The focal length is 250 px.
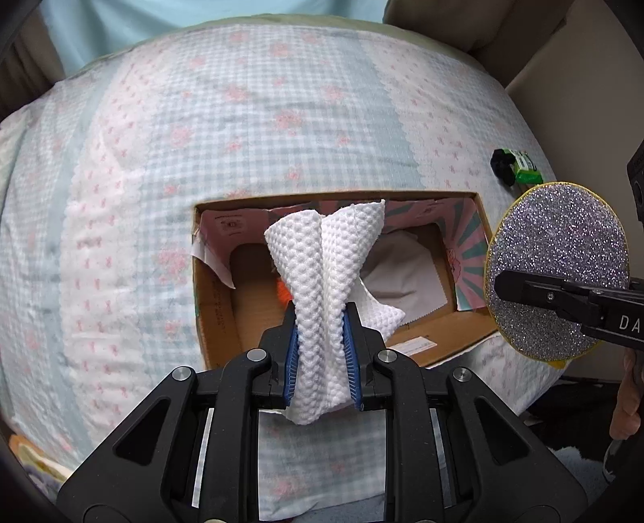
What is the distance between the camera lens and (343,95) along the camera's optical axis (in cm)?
38.0

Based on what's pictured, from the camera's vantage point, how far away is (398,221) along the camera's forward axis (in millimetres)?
289

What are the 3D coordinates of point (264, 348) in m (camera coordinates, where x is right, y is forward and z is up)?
(-0.022, 0.086, -0.038)

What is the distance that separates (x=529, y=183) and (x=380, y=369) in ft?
1.778

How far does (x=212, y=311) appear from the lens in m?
0.196

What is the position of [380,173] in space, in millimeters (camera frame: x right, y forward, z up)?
(87, 355, 110)

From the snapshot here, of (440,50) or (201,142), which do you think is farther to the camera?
(440,50)

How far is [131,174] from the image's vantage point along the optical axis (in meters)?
0.281

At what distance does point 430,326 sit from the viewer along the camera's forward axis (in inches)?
10.89

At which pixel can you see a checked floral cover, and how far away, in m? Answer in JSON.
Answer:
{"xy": [241, 120], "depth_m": 0.333}

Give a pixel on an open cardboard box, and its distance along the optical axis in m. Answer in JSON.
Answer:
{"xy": [217, 305], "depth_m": 0.213}

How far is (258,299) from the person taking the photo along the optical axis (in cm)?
27.2

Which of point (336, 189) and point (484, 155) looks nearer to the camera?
point (336, 189)

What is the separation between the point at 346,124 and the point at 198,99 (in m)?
0.260

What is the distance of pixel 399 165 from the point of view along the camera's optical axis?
0.365 metres

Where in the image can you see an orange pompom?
(282, 291)

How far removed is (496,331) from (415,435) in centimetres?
25.2

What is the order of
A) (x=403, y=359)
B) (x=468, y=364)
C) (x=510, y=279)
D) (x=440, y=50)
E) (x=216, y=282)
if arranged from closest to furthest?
(x=403, y=359) → (x=510, y=279) → (x=216, y=282) → (x=468, y=364) → (x=440, y=50)

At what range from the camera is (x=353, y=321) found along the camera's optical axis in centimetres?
10.2

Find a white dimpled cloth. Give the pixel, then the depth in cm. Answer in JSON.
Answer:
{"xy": [322, 281], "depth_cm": 11.3}

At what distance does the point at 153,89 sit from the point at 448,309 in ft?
2.103
